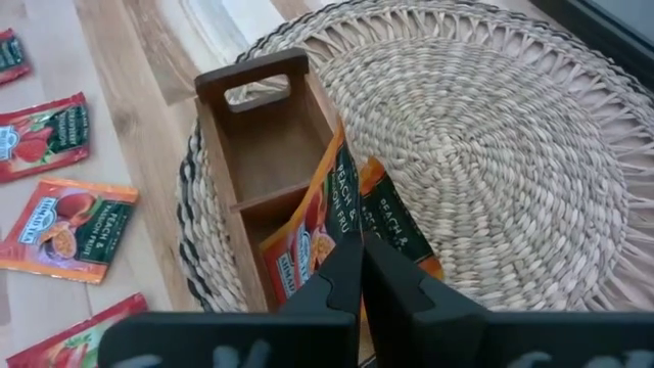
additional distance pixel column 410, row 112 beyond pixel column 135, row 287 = 5.3 centimetres.
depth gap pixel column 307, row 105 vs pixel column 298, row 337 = 19.1 centimetres.
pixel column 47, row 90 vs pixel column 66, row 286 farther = Pixel column 47, row 90.
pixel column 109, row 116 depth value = 26.7 centimetres.
